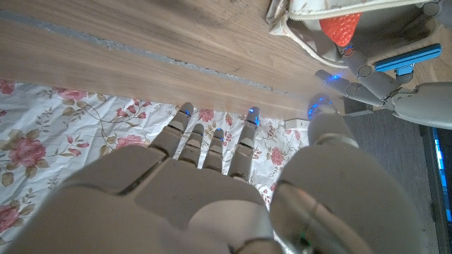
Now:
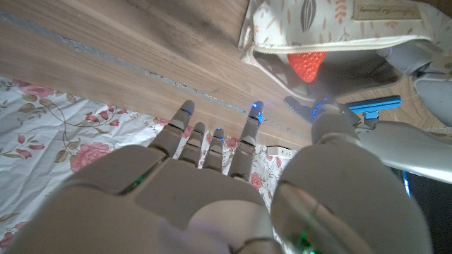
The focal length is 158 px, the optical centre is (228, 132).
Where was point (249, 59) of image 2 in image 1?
[282, 29]
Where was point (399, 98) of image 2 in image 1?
[438, 46]
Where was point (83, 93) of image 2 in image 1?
[111, 91]
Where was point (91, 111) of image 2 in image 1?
[120, 107]
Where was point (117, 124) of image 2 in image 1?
[144, 116]
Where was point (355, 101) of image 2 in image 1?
[387, 57]
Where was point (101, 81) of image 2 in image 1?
[128, 76]
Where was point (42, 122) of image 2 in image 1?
[83, 122]
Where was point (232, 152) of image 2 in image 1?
hidden
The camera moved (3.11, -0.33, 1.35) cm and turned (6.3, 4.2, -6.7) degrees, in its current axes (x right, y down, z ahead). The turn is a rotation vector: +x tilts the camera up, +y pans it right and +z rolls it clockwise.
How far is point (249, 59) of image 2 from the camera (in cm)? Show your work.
Same point in image 1: (282, 29)
Lens distortion: small, but non-square pixels can throw off triangulation
Estimated depth ≈ 16.7 cm
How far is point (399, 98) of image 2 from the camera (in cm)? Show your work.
Same point in image 1: (438, 46)
Lens distortion: small, but non-square pixels can throw off triangulation
Estimated depth ≈ 25.9 cm
